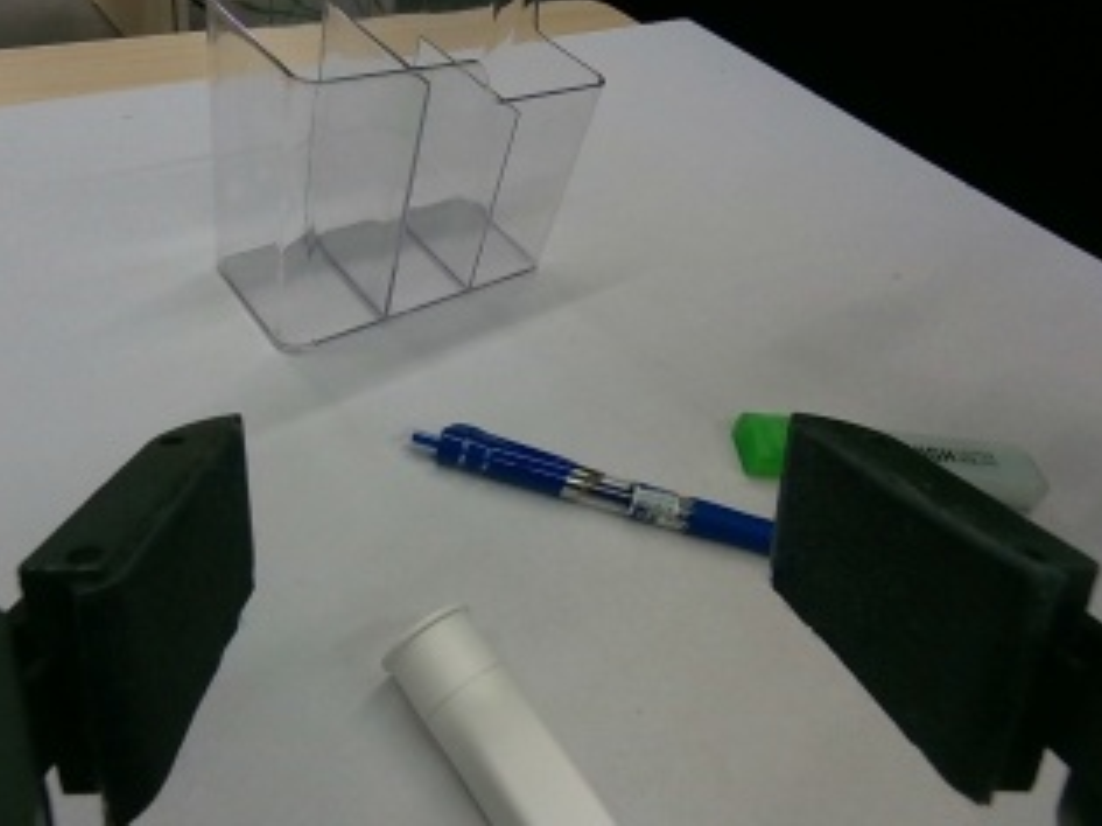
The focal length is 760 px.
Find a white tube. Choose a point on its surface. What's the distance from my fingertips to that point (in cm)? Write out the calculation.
Where the fingertips would meet: at (523, 450), depth ≈ 11.2 cm
White tube: at (495, 722), depth ≈ 17.3 cm
Forward = object depth - fingertip depth = 17.3 - 11.2 = 6.1 cm
Right of the fingertips ≈ -0.1 cm
Down from the fingertips ≈ 6.6 cm
Straight-line distance = √(forward² + right² + down²) = √(6.1² + (-0.1)² + 6.6²) = 9.0 cm
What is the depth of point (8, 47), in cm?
167.3
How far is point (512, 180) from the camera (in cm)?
27.6
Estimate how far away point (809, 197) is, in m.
0.43
